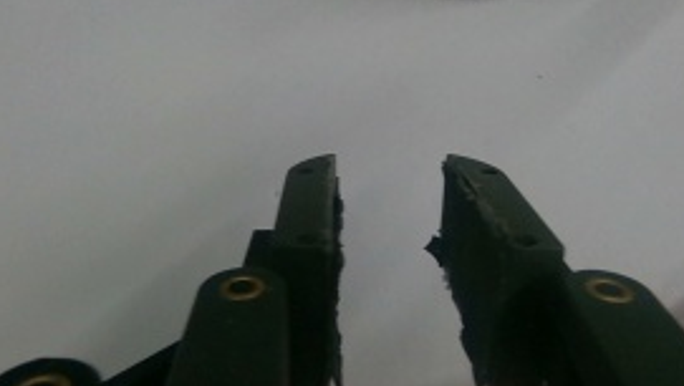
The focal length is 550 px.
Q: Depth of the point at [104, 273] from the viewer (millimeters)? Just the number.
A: 156
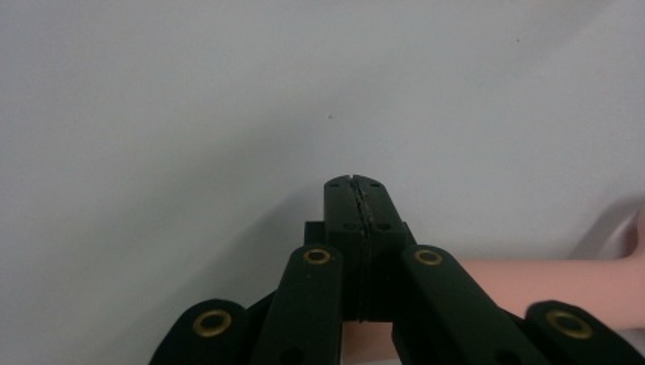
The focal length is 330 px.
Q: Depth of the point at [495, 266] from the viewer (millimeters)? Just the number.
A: 100
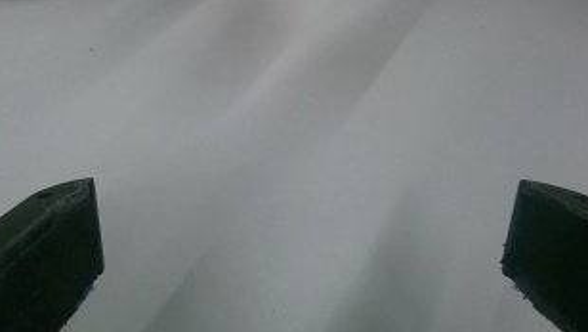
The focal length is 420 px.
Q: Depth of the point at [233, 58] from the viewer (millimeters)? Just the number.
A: 181
